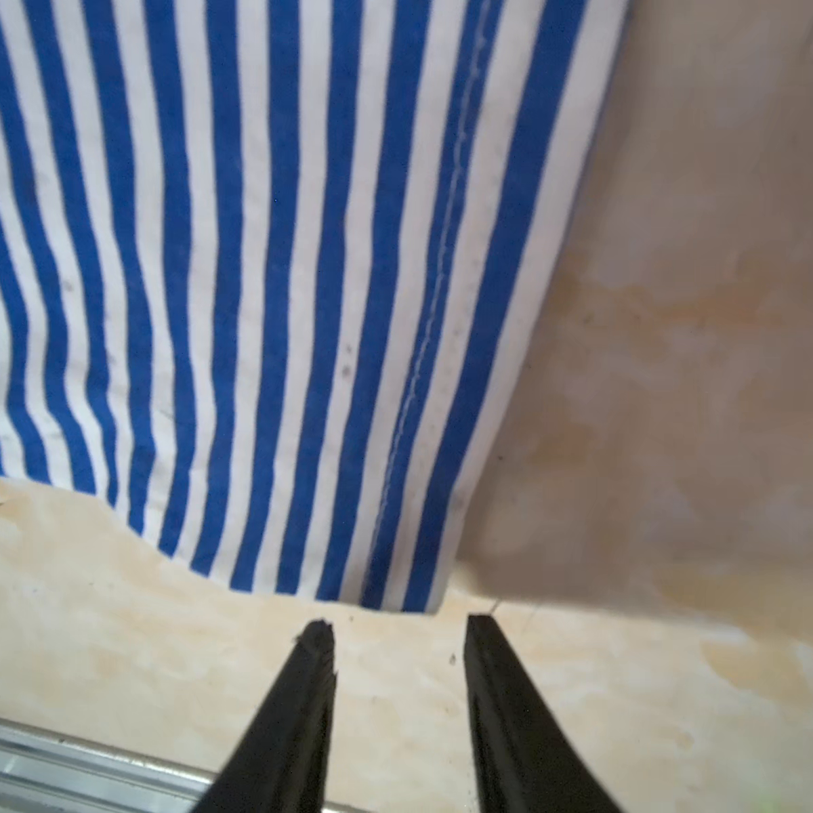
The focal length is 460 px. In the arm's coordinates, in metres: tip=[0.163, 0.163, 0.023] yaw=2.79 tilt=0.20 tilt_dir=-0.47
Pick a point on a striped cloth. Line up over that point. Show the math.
Striped cloth: at (154, 252)
Where the gripper would land: (400, 616)
Offset right in the picture ≈ -0.042 m
Offset up in the picture ≈ 0.074 m
Picture right, in the arm's axes = (cos(yaw), sin(yaw)) = (cos(2.79), sin(2.79)) = (-0.939, 0.344)
Picture up, in the arm's axes = (-sin(yaw), cos(yaw)) = (-0.344, -0.939)
Move = offset right × picture right + offset up × picture up = -0.042 × (-0.939, 0.344) + 0.074 × (-0.344, -0.939) = (0.014, -0.084) m
Goal = tip + move = (0.163, 0.163) + (0.014, -0.084) = (0.177, 0.079) m
Distance to move = √(0.014² + (-0.084)²) = 0.085 m
Already lined up (within 0.02 m)? 0.085 ≥ 0.02, so no
